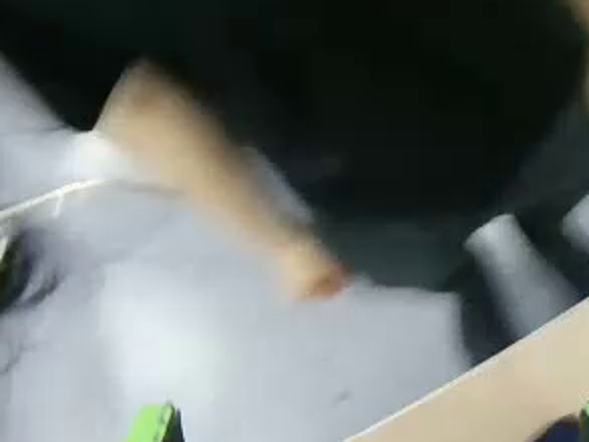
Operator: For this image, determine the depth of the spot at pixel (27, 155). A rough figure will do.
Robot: 2.1 m
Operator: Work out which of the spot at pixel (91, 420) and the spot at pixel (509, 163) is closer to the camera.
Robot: The spot at pixel (509, 163)
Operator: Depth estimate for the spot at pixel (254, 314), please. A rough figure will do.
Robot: 1.6 m
